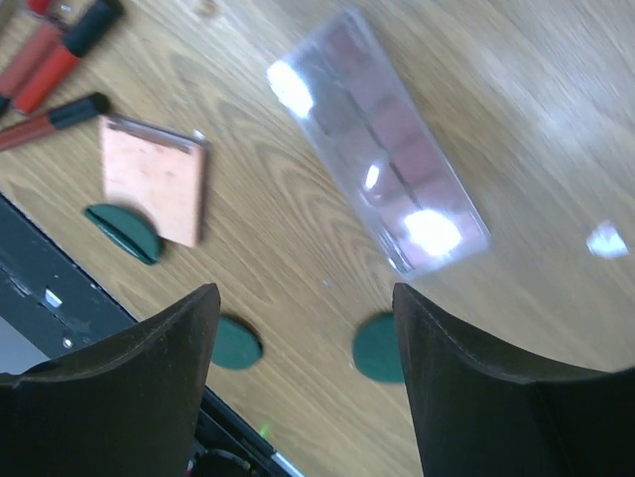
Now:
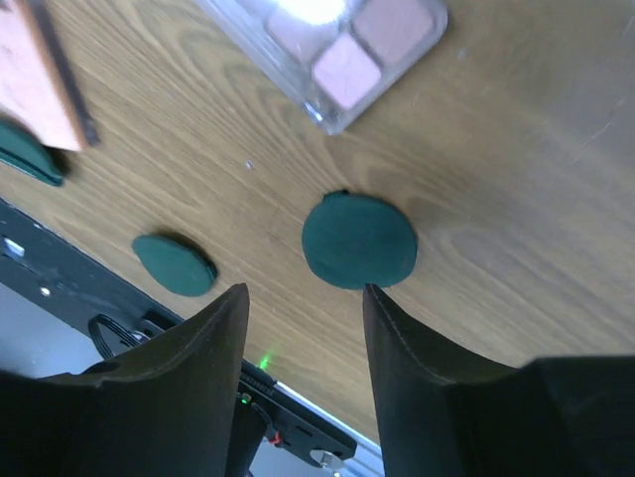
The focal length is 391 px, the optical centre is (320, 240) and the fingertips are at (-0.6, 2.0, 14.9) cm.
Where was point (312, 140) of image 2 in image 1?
[380, 277]
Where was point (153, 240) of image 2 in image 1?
[220, 321]
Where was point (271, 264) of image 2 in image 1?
[315, 354]
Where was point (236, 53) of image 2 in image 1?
[350, 218]
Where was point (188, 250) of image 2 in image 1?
[248, 333]
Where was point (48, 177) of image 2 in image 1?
[146, 258]
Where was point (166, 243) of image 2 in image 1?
[231, 325]
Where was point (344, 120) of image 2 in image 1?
[413, 275]
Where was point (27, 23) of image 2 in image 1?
[198, 163]
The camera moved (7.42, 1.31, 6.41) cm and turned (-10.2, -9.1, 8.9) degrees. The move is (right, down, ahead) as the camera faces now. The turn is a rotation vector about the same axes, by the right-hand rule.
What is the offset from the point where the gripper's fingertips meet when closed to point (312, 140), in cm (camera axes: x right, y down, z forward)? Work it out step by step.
Same point in image 1: (380, 277)
Lens distortion: small
Without the rotation = (380, 277) rotated by (10.2, 9.1, -8.9) degrees = (446, 192)
Shift in x = 446 - 312 = 134 px
Pixels from centre = 446 - 320 = 126 px
Depth = (focal length * move right - pixels from centre * move ahead) / shift = (391 * 7.42 - 126 * 6.41) / 134 = (2901.22 - 807.66) / 134 = 2093.56 / 134 = 15.6 cm
Right of the camera = (x - centre x) * depth / focal length = (312 - 320) * 15.6 / 391 = -0.3 cm
Down from the camera = (y - centre y) * depth / focal length = (140 - 240) * 15.6 / 391 = -4.0 cm
Offset = (right, down, depth) - fingertips = (-0.3, -4.0, 15.6) - (-0.6, 2.0, 14.9) = (0.3, -6.0, 0.7) cm
If I closed now, would that point be between the fingertips? no
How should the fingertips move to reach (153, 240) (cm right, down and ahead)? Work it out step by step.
Same point in image 1: (220, 321)
Lens distortion: small
Without the rotation = (220, 321) rotated by (10.2, 9.1, -8.9) degrees = (293, 258)
Shift in x = 293 - 153 = 140 px
Pixels from centre = 293 - 320 = -27 px
Depth = (focal length * move right - pixels from centre * move ahead) / shift = (391 * 7.42 - (-27) * 6.41) / 140 = (2901.22 - (-173.07)) / 140 = 3074.29 / 140 = 22.0 cm
Right of the camera = (x - centre x) * depth / focal length = (153 - 320) * 22.0 / 391 = -9.4 cm
Down from the camera = (y - centre y) * depth / focal length = (240 - 240) * 22.0 / 391 = 0.0 cm
Offset = (right, down, depth) - fingertips = (-9.4, 0.0, 22.0) - (-0.6, 2.0, 14.9) = (-8.8, -2.0, 7.1) cm
If I closed now, would that point be between the fingertips? no
